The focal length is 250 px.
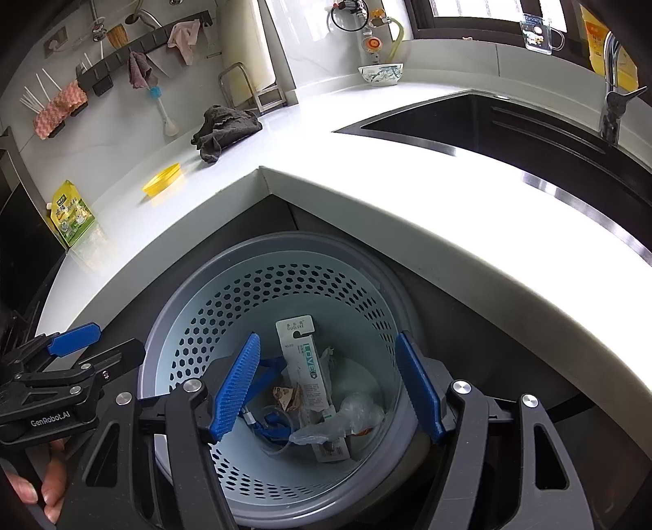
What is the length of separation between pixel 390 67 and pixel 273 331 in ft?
2.05

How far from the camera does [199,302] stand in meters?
0.26

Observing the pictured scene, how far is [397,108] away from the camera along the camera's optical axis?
296 mm

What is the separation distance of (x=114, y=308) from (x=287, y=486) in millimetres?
253

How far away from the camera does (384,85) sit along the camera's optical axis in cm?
47.8

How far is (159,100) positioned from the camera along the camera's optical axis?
46.2 cm

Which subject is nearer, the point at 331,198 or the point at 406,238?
the point at 406,238

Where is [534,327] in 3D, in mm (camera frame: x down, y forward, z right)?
(23, 85, 96)

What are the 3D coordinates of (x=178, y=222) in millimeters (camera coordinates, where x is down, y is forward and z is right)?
(-54, 211, -147)

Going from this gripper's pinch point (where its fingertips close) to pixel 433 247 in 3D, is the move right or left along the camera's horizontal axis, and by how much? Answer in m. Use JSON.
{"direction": "right", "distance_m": 0.053}

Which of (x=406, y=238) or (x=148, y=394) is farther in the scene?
(x=148, y=394)

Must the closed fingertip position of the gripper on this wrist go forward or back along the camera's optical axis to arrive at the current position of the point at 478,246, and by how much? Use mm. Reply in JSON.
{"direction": "back", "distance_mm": 27}

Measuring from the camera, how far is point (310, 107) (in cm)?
42.9

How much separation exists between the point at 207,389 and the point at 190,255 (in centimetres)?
20.7

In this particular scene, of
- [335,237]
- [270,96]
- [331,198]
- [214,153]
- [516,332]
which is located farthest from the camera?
[270,96]

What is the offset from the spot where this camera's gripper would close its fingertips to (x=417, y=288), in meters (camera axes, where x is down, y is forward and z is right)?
(-0.029, 0.045, 0.064)

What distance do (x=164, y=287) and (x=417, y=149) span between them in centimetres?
28.9

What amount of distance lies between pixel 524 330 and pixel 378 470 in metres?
0.11

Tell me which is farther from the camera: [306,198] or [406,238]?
[306,198]

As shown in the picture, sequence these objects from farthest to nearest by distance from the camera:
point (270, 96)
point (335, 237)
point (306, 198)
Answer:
point (270, 96) > point (335, 237) > point (306, 198)

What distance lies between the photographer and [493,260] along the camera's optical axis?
0.311 ft

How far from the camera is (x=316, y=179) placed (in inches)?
7.06

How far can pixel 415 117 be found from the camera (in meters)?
0.29

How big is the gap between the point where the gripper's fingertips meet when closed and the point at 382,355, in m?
0.16

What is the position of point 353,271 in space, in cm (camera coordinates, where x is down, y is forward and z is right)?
(-0.6, 22.6, 2.4)

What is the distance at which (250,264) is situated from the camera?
0.27 metres

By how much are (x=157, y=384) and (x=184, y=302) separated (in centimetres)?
9.7
